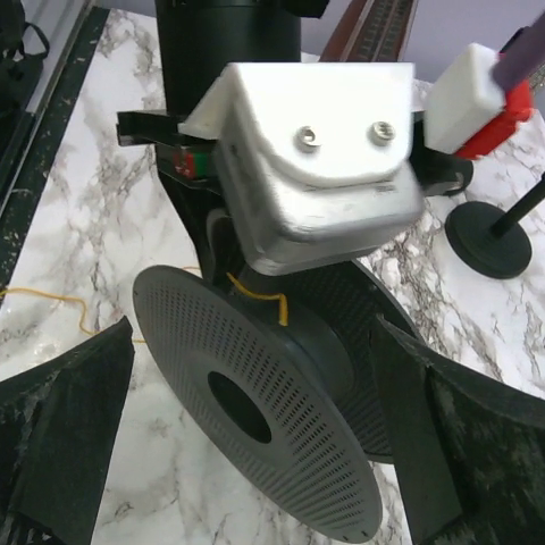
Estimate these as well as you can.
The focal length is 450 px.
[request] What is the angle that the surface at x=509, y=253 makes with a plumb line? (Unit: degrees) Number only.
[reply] 84
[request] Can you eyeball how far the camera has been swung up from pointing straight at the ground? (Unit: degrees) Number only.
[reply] 35
